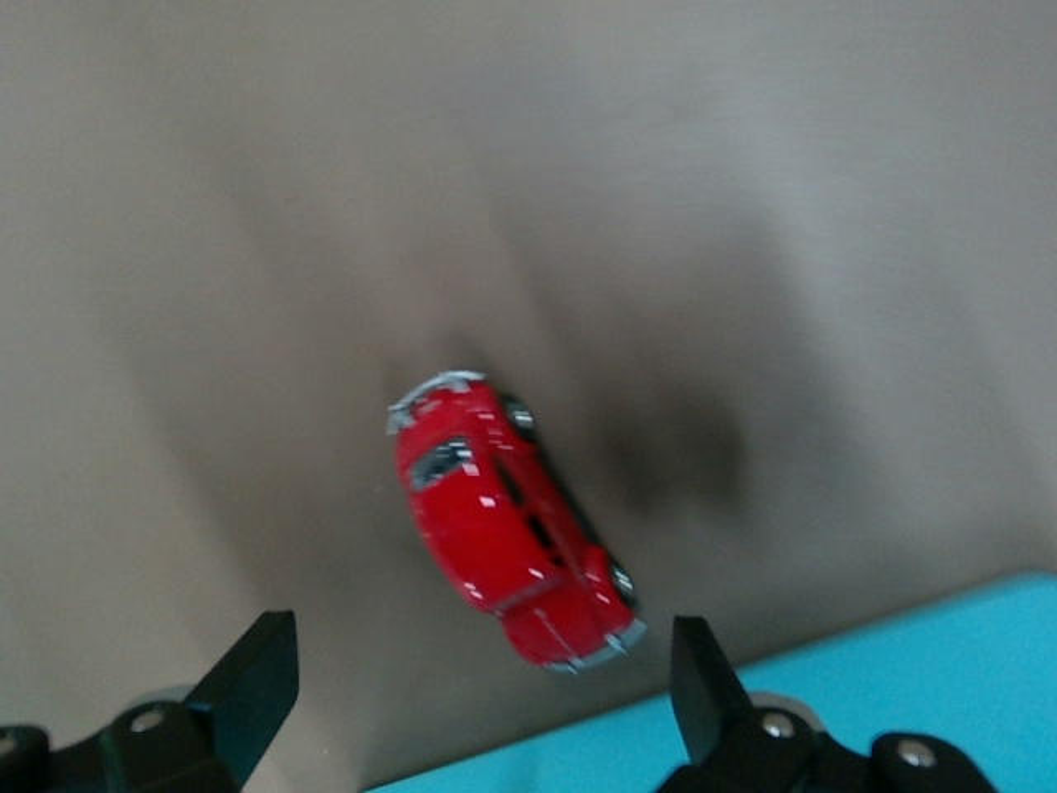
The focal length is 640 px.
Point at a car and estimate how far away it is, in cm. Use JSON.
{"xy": [504, 529], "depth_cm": 19.0}
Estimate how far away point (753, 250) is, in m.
0.20
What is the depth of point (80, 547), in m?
0.28
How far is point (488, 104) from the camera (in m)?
0.20
